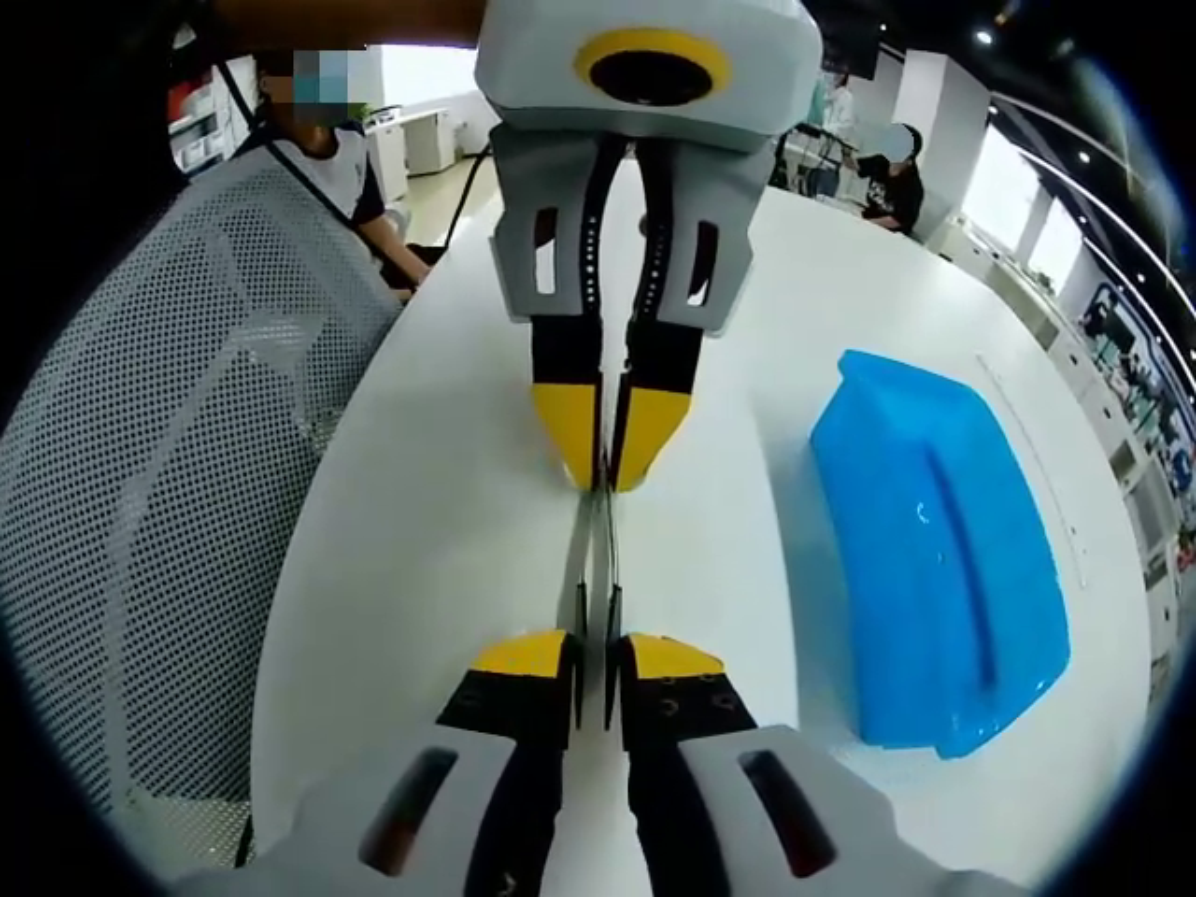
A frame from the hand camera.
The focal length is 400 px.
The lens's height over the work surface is 13.6 centimeters.
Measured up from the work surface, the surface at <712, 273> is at 8.4 centimeters.
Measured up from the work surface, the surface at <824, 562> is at 0.0 centimeters.
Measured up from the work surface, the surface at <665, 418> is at 3.9 centimeters.
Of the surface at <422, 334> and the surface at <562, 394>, the surface at <422, 334> is lower.
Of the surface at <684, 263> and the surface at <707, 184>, the surface at <684, 263> is lower.
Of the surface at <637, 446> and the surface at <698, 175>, the surface at <698, 175> is higher.
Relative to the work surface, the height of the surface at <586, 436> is 3.0 centimeters.
